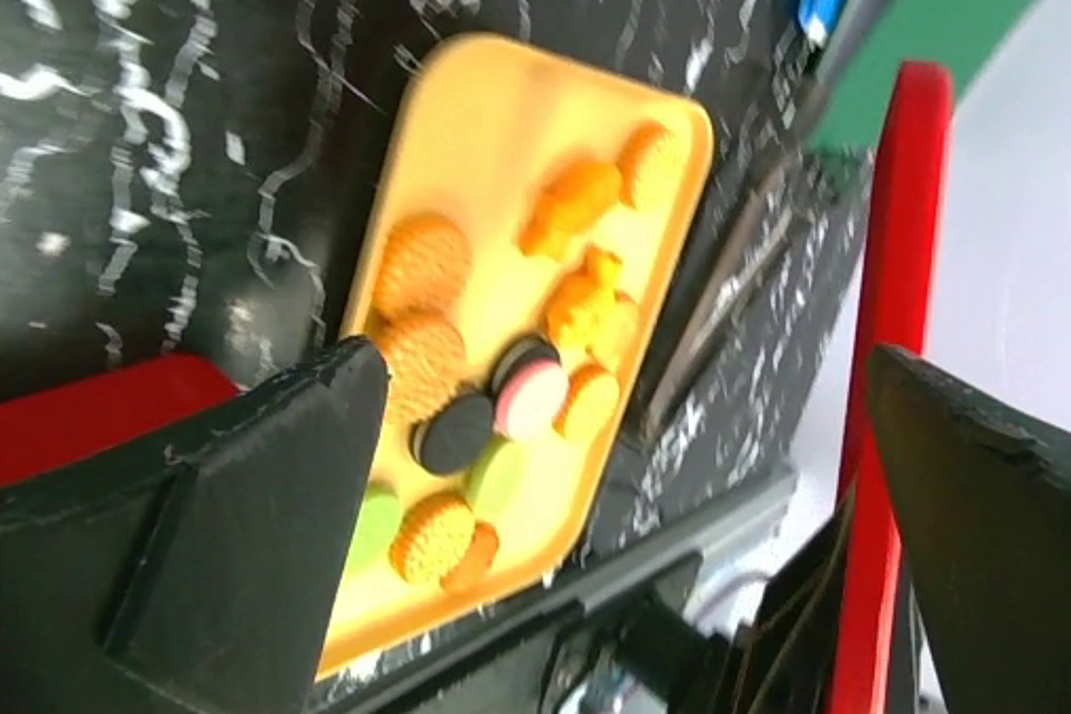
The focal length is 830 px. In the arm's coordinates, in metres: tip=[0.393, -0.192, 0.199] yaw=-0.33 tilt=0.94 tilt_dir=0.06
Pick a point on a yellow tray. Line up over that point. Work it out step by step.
Yellow tray: pixel (480, 96)
Going straight down, the gripper lands at: (153, 93)
Error right in the picture ~ 0.122 m
Error up in the picture ~ -0.038 m
Picture right, in the arm's axes = (cos(yaw), sin(yaw)) = (cos(-0.33), sin(-0.33)) = (0.946, -0.324)
Picture up, in the arm's axes = (-sin(yaw), cos(yaw)) = (0.324, 0.946)
Move = error right * picture right + error up * picture up = 0.122 * (0.946, -0.324) + (-0.038) * (0.324, 0.946) = (0.103, -0.075) m
Goal = tip + move = (0.393, -0.192) + (0.103, -0.075) = (0.496, -0.267) m
Length of the move = sqrt(0.103**2 + (-0.075)**2) = 0.127 m
Already lined up (within 0.02 m)? 0.127 >= 0.02, so no
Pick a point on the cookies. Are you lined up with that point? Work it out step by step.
Cookies: pixel (459, 436)
Going straight down, the gripper lands at: (153, 93)
Error right in the picture ~ 0.082 m
Error up in the picture ~ -0.197 m
Picture right, in the arm's axes = (cos(yaw), sin(yaw)) = (cos(-0.33), sin(-0.33)) = (0.946, -0.324)
Picture up, in the arm's axes = (-sin(yaw), cos(yaw)) = (0.324, 0.946)
Move = error right * picture right + error up * picture up = 0.082 * (0.946, -0.324) + (-0.197) * (0.324, 0.946) = (0.014, -0.213) m
Goal = tip + move = (0.393, -0.192) + (0.014, -0.213) = (0.407, -0.405) m
Length of the move = sqrt(0.014**2 + (-0.213)**2) = 0.213 m
Lined up (within 0.02 m)? 0.213 >= 0.02, so no
